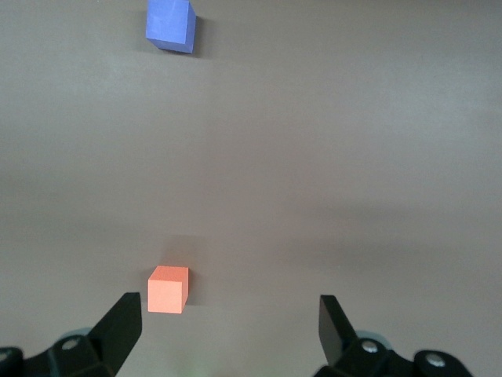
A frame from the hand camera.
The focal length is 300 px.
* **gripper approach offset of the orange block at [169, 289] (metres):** 0.359
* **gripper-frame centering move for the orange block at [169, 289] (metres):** left: 0.135, down: 0.160
